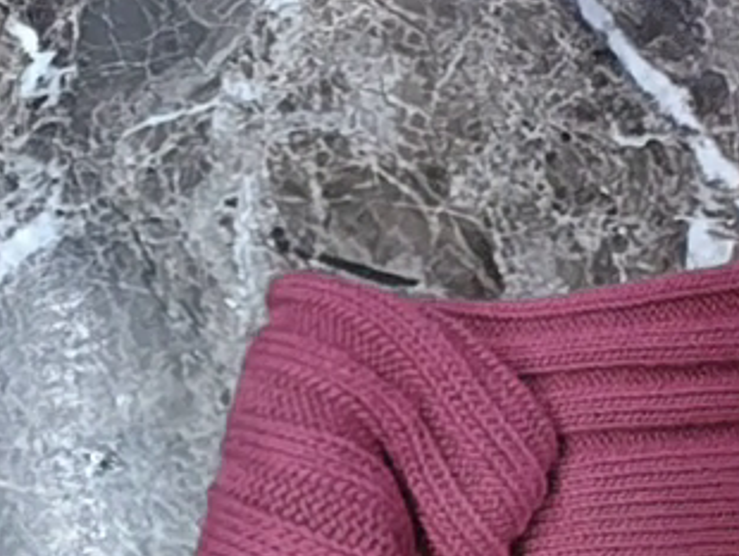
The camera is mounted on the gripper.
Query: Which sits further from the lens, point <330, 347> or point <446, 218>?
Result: point <446, 218>
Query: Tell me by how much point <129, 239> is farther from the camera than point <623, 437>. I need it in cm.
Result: roughly 3.0 centimeters
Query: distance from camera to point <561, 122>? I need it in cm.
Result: roughly 14.7 centimeters
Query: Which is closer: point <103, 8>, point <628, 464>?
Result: point <628, 464>
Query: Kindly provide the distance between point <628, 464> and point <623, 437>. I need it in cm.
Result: roughly 0.4 centimeters
